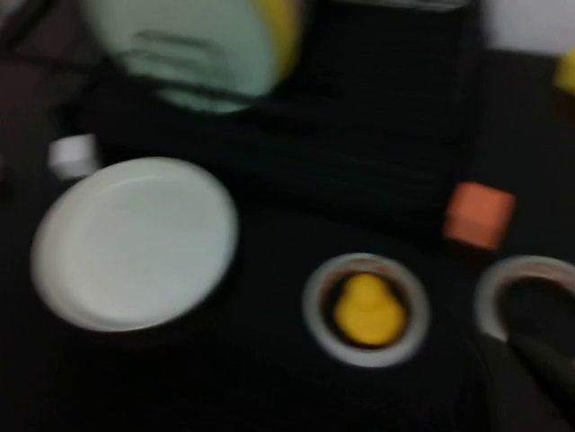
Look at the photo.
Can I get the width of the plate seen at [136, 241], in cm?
Approx. 19.8 cm.
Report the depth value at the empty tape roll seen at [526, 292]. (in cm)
Approx. 43.2 cm.
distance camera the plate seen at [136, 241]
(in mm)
Approx. 526 mm.
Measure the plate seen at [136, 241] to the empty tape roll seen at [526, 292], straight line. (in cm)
Approx. 34.8 cm.
